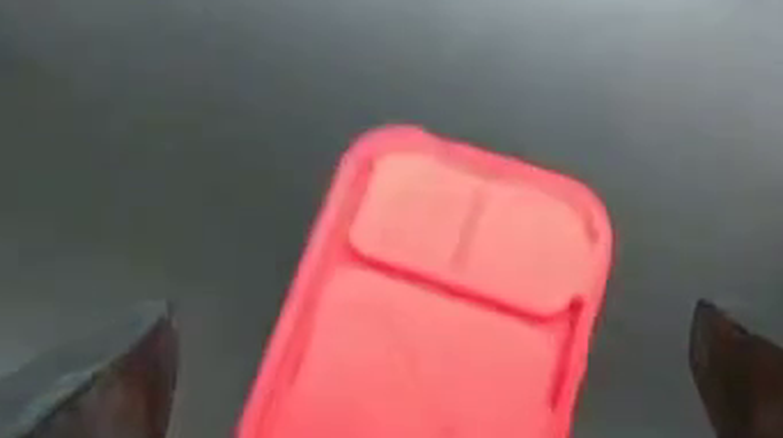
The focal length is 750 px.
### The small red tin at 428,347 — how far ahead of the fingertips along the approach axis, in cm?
About 0.5 centimetres along the axis.

